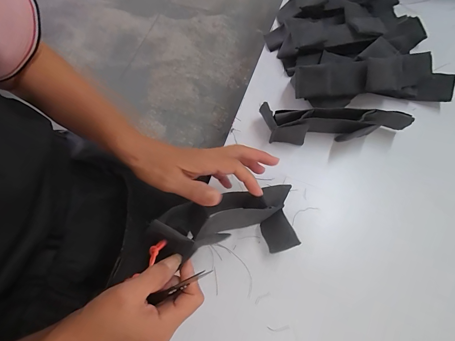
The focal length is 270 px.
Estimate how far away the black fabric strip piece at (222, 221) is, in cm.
29.2
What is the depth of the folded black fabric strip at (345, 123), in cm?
38.1
